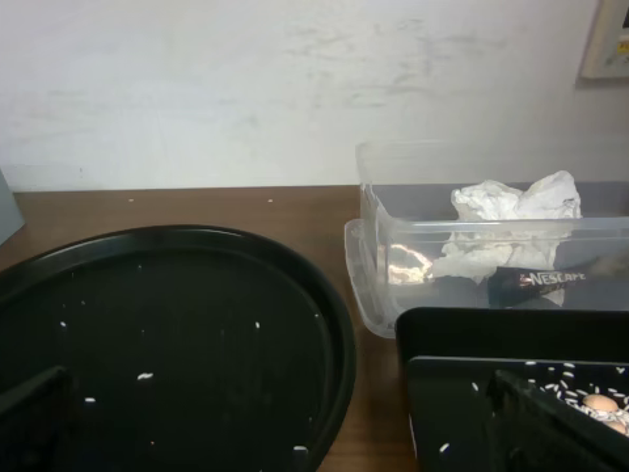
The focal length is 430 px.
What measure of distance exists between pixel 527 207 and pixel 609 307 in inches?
4.95

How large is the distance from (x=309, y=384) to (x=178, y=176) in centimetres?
41.9

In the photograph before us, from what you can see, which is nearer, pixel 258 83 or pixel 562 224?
pixel 562 224

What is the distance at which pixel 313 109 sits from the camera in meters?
0.571

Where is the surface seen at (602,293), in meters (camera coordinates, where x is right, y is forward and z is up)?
(0.218, 0.342, -0.043)

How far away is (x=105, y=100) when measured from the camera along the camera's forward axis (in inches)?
22.01

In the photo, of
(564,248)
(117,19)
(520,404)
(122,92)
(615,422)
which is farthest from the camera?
(122,92)

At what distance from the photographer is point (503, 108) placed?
1.888ft

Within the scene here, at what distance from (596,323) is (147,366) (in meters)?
0.326

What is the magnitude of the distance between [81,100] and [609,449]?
651 millimetres

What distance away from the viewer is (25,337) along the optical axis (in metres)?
0.340

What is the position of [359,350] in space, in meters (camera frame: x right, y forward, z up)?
(0.034, 0.334, -0.089)

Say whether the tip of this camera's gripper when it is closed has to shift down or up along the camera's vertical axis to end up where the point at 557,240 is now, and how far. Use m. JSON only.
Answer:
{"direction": "up", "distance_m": 0.031}

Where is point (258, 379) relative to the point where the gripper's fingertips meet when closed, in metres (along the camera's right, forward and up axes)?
(-0.032, 0.209, -0.069)

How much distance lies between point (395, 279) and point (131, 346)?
21.5cm

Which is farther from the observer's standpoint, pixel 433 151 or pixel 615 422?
pixel 433 151

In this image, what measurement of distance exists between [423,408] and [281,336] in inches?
4.65

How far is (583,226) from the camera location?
0.296 m

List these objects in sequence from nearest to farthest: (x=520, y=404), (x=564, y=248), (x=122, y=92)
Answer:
(x=520, y=404)
(x=564, y=248)
(x=122, y=92)

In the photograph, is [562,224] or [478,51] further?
[478,51]

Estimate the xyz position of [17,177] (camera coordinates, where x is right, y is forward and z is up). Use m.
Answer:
(-0.456, 0.612, 0.090)

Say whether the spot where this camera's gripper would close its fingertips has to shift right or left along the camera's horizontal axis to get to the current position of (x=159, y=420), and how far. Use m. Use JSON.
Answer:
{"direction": "left", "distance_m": 0.095}

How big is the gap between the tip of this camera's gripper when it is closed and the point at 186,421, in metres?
0.213

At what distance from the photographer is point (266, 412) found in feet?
0.920

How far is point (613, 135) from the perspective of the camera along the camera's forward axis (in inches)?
23.50

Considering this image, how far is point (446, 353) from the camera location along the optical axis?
0.324 m

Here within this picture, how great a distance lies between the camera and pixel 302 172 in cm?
61.6
